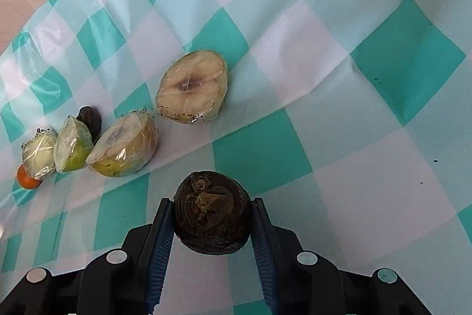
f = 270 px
1. For a 6cm opening, is the dark brown wrinkled fruit at <212, 218> narrow enough? Answer yes or no.
yes
2. Tell me how far into the scene the dark brown wrinkled fruit at <212, 218> sits, measured from the camera. I need it in centimeters.
That's 10.7cm.
